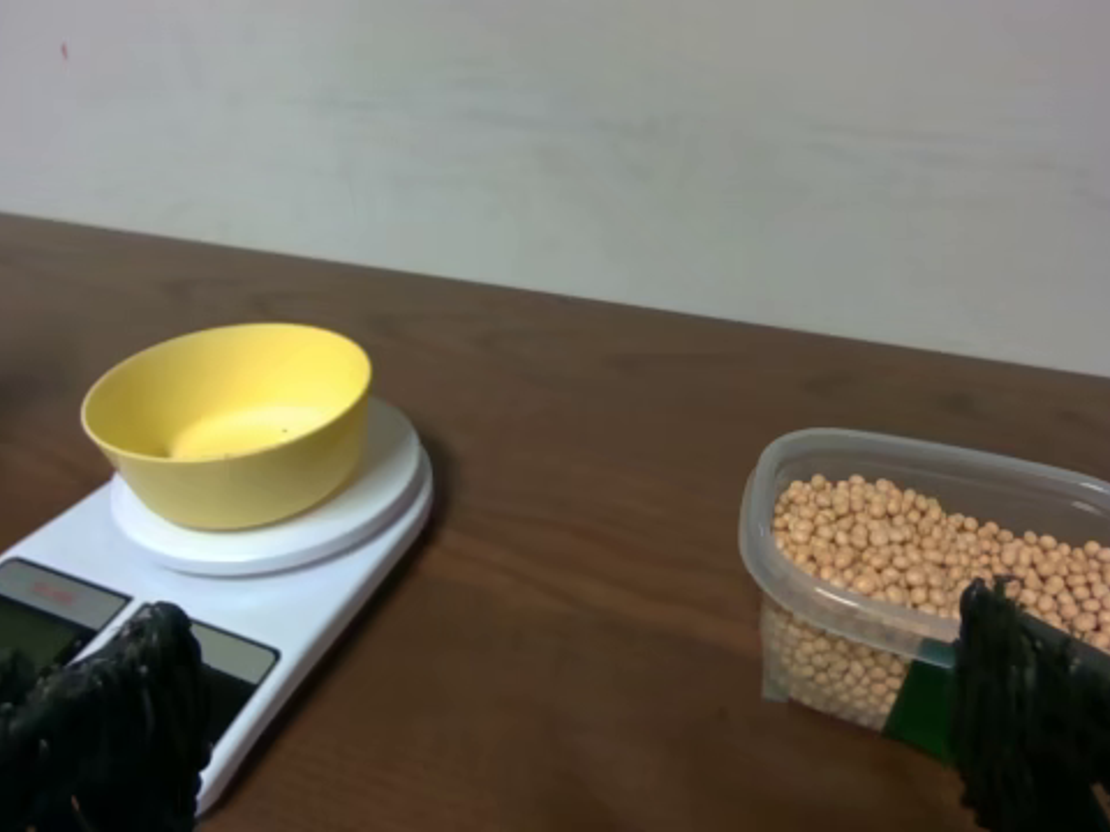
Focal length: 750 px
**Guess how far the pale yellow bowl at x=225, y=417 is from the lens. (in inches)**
It's about 14.5 inches away.

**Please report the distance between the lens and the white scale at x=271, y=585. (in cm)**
It's about 30.7 centimeters away.

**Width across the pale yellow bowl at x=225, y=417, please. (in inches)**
I'd estimate 4.4 inches.

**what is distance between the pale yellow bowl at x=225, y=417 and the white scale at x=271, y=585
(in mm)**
The distance is about 103 millimeters.

